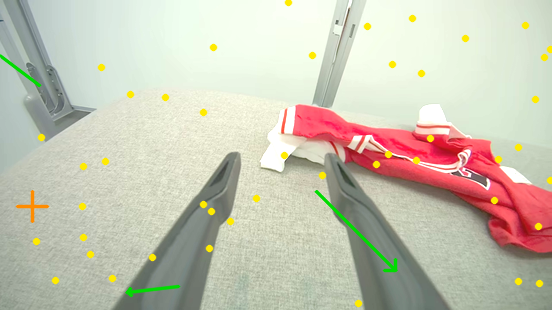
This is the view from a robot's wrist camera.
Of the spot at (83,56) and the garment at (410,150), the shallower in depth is the garment at (410,150).
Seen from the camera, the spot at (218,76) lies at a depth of 715 millimetres.
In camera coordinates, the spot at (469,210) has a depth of 233 millimetres.
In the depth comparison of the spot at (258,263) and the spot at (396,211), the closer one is the spot at (258,263).
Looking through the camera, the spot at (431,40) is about 592 millimetres away.
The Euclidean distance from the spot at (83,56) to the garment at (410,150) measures 1014 millimetres.
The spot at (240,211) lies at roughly 197 millimetres from the camera.
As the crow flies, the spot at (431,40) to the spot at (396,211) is 622 millimetres.
